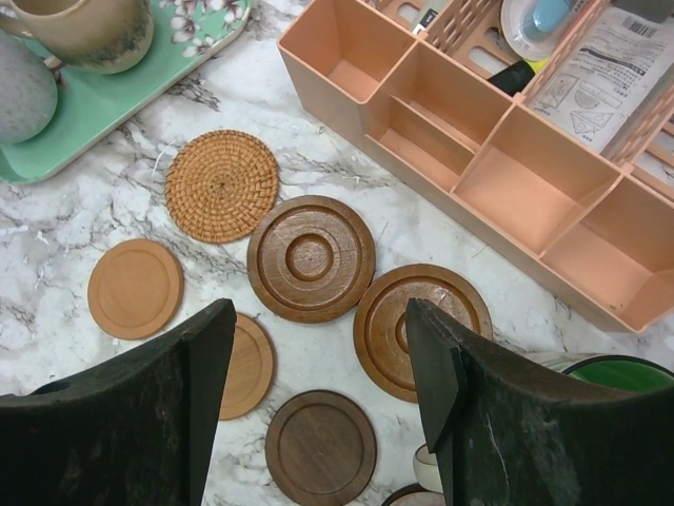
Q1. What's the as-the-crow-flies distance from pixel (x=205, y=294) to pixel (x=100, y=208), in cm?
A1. 14 centimeters

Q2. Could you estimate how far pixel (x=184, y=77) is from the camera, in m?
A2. 0.40 meters

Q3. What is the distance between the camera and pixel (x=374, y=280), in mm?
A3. 348 millimeters

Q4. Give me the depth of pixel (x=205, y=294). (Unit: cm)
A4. 37 centimeters

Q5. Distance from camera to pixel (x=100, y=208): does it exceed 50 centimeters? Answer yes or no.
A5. no

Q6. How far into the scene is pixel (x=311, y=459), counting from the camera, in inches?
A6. 13 inches

